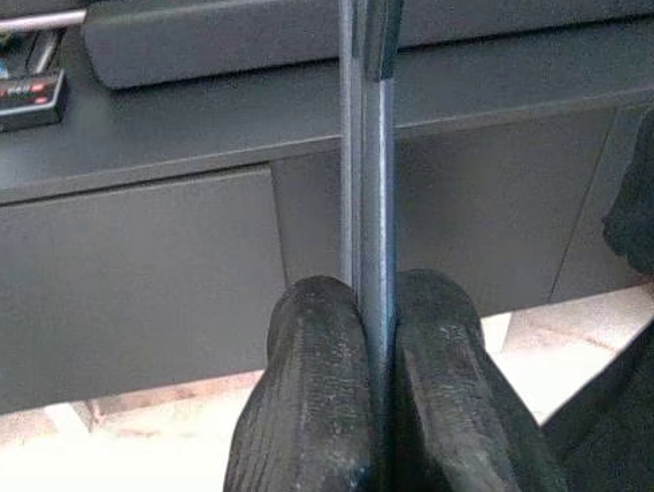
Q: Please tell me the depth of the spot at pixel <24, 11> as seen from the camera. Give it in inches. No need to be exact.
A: 25
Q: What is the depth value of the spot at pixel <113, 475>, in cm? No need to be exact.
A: 88
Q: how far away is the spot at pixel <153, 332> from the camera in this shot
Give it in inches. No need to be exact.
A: 26
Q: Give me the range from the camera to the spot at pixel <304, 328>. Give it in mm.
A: 73
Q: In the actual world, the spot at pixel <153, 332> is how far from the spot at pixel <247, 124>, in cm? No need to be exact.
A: 28
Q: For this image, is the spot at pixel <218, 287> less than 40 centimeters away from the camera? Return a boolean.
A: false
